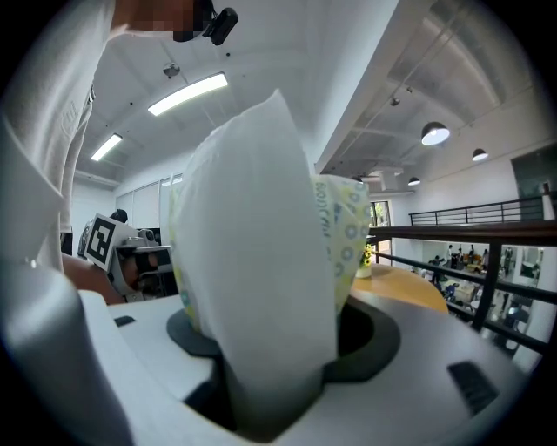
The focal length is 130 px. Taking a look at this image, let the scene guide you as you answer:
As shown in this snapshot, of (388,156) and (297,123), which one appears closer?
(297,123)

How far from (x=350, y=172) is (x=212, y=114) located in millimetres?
4427

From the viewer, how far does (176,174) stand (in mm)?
2105

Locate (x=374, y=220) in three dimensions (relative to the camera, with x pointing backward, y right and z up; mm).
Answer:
(-5154, 4289, 14)

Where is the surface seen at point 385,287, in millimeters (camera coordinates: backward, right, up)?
(-444, 461, -292)

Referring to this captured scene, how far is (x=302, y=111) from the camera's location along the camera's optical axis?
205.9 centimetres

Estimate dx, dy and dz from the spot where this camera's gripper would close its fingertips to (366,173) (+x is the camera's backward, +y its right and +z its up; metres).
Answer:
(-3.655, 2.919, 1.634)

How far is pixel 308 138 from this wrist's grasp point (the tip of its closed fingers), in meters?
2.506

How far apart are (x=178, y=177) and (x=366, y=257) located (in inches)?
118.93

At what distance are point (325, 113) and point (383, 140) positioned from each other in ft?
10.192

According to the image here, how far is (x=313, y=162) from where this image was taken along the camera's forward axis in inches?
80.56

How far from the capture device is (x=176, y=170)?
210.8 cm

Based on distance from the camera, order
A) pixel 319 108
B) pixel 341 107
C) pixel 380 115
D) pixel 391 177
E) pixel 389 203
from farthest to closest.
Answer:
pixel 389 203 → pixel 391 177 → pixel 380 115 → pixel 319 108 → pixel 341 107

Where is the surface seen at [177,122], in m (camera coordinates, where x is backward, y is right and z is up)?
(-1.905, -2.095, 2.039)

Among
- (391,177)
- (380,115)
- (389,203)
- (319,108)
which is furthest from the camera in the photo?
(389,203)

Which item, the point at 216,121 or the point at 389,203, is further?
the point at 389,203

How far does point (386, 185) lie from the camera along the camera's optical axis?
3.263 m

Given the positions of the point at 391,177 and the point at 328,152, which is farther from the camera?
the point at 391,177

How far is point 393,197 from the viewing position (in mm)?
4659

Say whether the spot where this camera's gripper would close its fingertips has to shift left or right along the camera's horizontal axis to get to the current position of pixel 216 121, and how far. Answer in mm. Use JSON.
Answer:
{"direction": "left", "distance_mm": 1253}

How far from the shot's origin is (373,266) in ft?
2.327

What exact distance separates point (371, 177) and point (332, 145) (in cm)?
316.0

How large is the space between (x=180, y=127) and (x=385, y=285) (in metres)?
3.834

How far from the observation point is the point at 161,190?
2.118m

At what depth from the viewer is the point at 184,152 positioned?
83.13 inches

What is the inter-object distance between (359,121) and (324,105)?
177.3 cm
